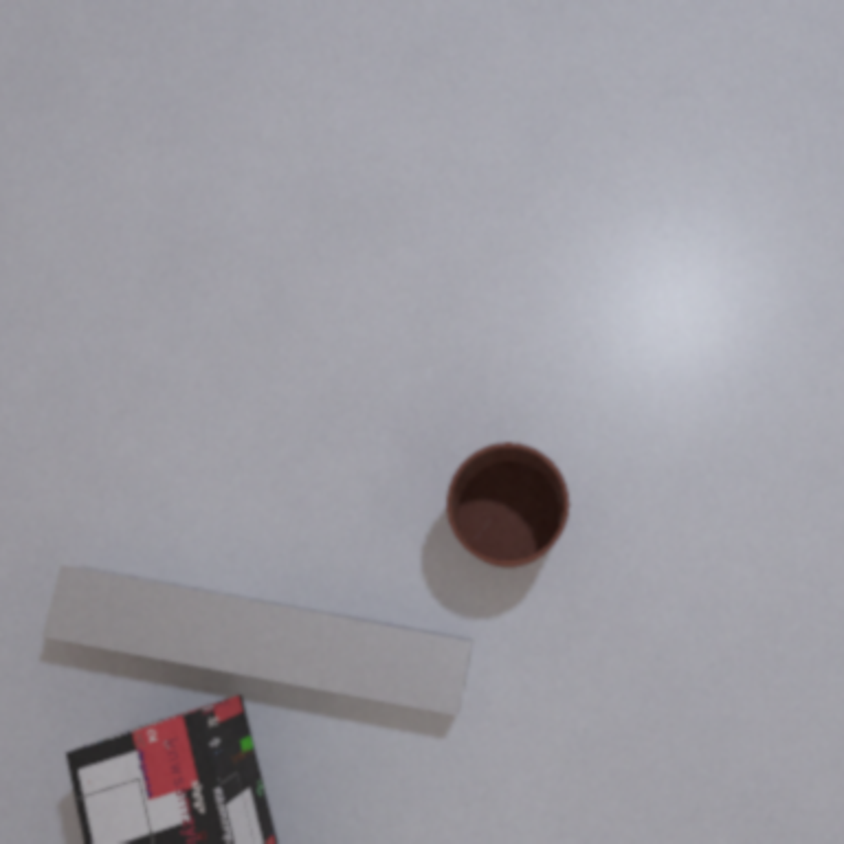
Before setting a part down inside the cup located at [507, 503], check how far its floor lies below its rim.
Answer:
1.7 inches
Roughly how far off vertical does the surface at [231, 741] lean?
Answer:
0°
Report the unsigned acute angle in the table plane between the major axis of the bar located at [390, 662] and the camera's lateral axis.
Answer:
11°
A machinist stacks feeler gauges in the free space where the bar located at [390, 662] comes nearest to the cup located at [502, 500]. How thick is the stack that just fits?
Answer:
1.3 inches
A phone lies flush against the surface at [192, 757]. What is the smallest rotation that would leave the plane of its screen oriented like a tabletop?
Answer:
0°
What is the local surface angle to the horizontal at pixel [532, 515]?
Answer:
0°
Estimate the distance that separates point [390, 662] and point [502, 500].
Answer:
3.4 inches
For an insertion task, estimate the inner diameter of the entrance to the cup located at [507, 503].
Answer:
1.8 inches
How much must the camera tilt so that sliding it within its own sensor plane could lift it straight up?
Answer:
78°
